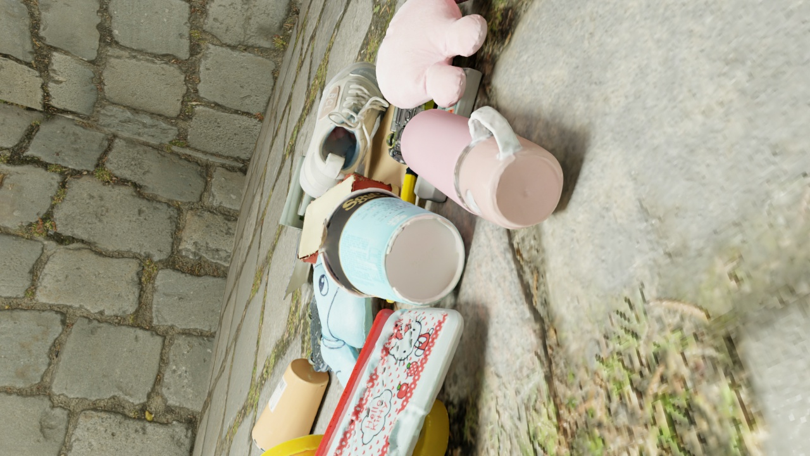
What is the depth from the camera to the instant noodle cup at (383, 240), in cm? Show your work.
Edges: (320, 251), (464, 251)
Real span parallel to the image plane: about 13.2 cm
Span in the image = 464 - 320 = 144 px
Focal length: about 580 px
Depth = focal length * real span / span in the image = 580 * 13.2 / 144 = 53.2 cm
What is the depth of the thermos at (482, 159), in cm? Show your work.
Edges: (415, 114), (550, 215)
Real span parallel to the image plane: about 13.2 cm
Span in the image = sqrt((550 - 415)^2 + (215 - 114)^2) = 169 px
Depth = focal length * real span / span in the image = 580 * 13.2 / 169 = 45.3 cm
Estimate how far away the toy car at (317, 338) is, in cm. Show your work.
Edges: (311, 298), (326, 372)
Real span parallel to the image plane: about 10.6 cm
Span in the image = sqrt((326 - 311)^2 + (372 - 298)^2) = 76 px
Depth = focal length * real span / span in the image = 580 * 10.6 / 76 = 80.9 cm
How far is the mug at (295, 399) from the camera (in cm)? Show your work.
Edges: (309, 361), (260, 449)
Real span parallel to the image plane: about 14.1 cm
Span in the image = sqrt((309 - 260)^2 + (449 - 361)^2) = 101 px
Depth = focal length * real span / span in the image = 580 * 14.1 / 101 = 81.0 cm
